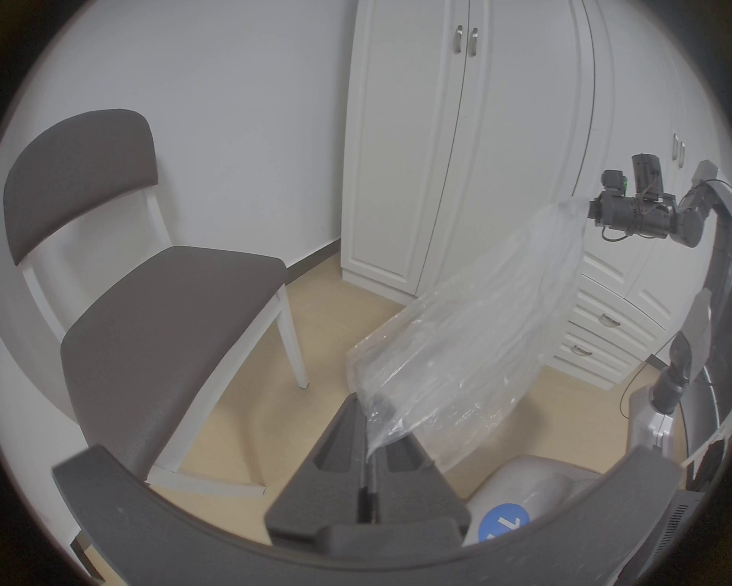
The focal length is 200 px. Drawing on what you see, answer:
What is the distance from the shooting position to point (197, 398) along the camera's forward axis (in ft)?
0.55

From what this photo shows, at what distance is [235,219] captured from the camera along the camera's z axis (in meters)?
0.60

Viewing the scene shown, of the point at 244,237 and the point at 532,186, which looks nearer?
the point at 532,186

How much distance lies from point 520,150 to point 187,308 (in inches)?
32.82

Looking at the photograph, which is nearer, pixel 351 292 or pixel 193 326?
pixel 193 326

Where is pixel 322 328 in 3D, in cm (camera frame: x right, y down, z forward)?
(-17.6, 14.3, 77.6)

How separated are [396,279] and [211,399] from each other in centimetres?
77.4

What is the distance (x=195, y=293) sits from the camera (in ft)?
0.78

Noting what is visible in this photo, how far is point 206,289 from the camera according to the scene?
0.810ft

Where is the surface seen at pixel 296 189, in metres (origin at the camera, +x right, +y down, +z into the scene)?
(-0.312, -0.466, 0.793)

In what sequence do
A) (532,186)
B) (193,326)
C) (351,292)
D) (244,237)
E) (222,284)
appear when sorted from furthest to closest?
(351,292), (244,237), (532,186), (222,284), (193,326)

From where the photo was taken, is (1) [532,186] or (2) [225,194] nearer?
(1) [532,186]

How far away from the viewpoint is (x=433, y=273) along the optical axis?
29.90 inches

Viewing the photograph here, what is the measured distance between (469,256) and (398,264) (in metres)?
0.29

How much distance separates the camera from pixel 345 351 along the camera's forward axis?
70.3 cm

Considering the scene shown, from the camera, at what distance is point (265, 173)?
0.63 meters

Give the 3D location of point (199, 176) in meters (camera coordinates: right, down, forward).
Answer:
(-0.500, -0.351, 0.423)

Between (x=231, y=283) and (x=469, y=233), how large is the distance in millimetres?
683

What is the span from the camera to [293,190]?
0.78 meters

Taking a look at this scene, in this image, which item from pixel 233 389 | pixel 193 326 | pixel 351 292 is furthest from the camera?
pixel 351 292

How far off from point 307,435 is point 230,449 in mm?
230

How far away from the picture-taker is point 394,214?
713 millimetres

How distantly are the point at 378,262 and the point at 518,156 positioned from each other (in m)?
0.66
